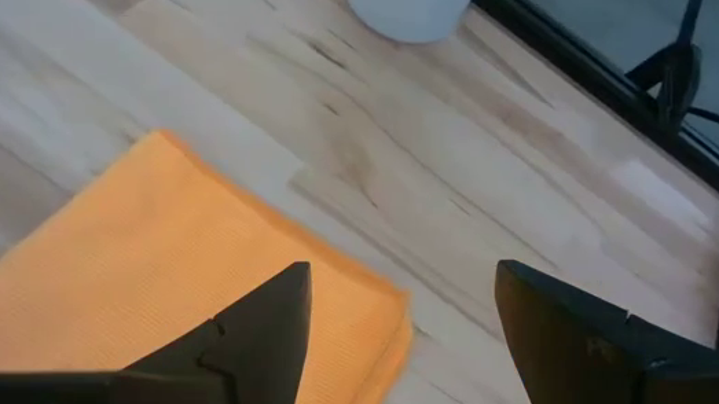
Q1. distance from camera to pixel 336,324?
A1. About 248 mm from the camera.

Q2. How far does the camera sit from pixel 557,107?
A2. 374 mm, roughly.

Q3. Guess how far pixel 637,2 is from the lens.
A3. 1986 mm, roughly.

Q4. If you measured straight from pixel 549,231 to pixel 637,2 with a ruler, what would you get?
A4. approx 2206 mm

